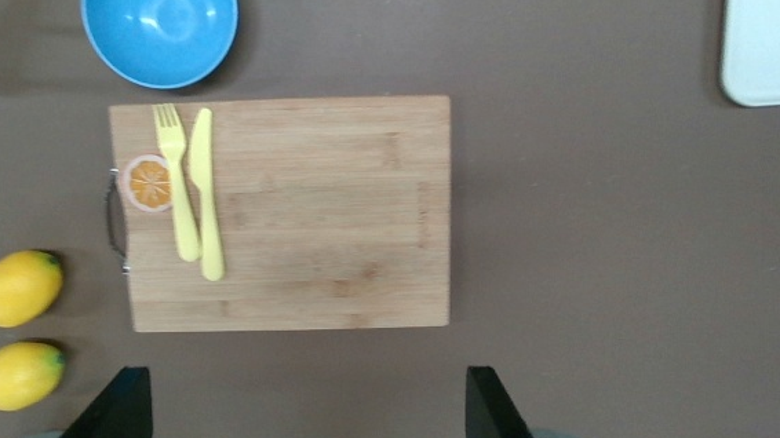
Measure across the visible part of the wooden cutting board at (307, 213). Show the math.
True span ≈ 32.3 cm
Opposite edges: (125, 217), (449, 210)
Span in the image = √((449 - 125)² + (217 - 210)²) = 324 px
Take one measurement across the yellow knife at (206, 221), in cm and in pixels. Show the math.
True span ≈ 16.5 cm
Opposite edges: (198, 115), (211, 280)
Span in the image = √((211 - 198)² + (280 - 115)²) = 166 px
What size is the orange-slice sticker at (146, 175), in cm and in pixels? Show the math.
True span ≈ 5.6 cm
Opposite edges: (146, 154), (146, 211)
Span in the image = 211 - 154 = 57 px
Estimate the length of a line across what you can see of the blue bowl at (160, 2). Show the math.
True span ≈ 13.4 cm
Opposite edges: (81, 8), (237, 8)
Span in the image = 237 - 81 = 156 px
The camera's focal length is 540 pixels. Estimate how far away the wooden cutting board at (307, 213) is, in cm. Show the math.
Distance = focal length · true span / span in the image = 540 · 32.3 / 324 = 53.8 cm
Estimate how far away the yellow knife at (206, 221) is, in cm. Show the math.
Distance = focal length · true span / span in the image = 540 · 16.5 / 166 = 53.7 cm
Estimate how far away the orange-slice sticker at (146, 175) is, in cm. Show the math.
Distance = focal length · true span / span in the image = 540 · 5.6 / 57 = 53.1 cm
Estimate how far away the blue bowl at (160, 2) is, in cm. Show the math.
Distance = focal length · true span / span in the image = 540 · 13.4 / 156 = 46.4 cm
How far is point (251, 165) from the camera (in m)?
0.521
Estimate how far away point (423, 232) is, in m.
0.532
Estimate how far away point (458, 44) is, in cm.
51.2
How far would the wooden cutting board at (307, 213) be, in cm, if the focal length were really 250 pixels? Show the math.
Distance = focal length · true span / span in the image = 250 · 32.3 / 324 = 24.9 cm
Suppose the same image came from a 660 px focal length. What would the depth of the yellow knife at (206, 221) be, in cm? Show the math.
Distance = focal length · true span / span in the image = 660 · 16.5 / 166 = 65.6 cm
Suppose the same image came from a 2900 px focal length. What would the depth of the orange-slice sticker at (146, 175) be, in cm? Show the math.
Distance = focal length · true span / span in the image = 2900 · 5.6 / 57 = 284.9 cm
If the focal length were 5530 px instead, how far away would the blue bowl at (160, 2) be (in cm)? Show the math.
Distance = focal length · true span / span in the image = 5530 · 13.4 / 156 = 475.0 cm
